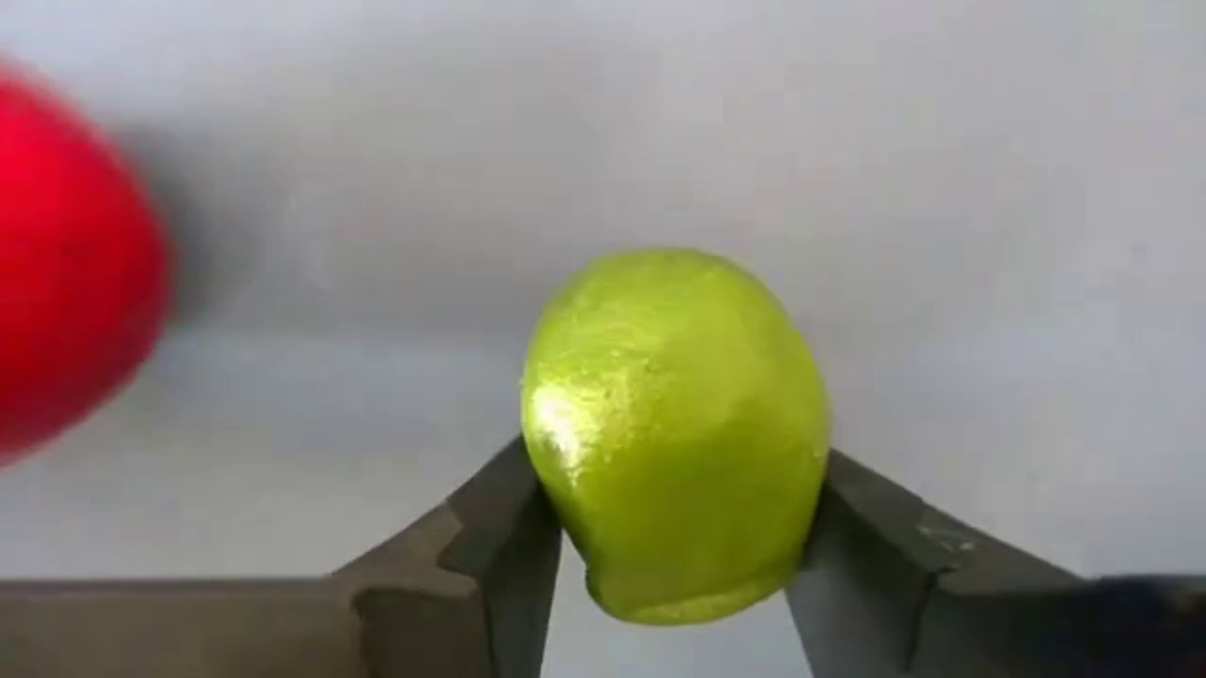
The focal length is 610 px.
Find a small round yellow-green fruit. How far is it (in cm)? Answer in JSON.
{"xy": [675, 407], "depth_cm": 7.5}
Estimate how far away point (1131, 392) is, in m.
0.15
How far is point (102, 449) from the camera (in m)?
0.14
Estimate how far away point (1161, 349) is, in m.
0.15
